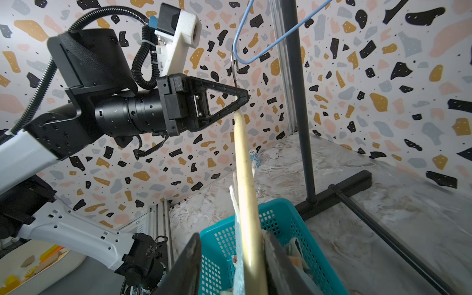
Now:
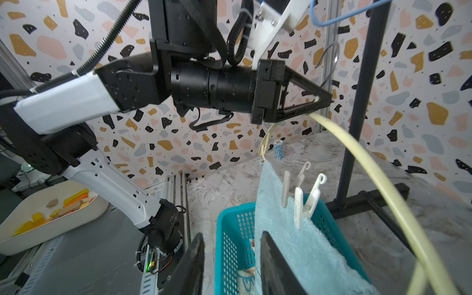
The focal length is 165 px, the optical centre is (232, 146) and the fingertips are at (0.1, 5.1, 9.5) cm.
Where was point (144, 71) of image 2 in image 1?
[69, 117]
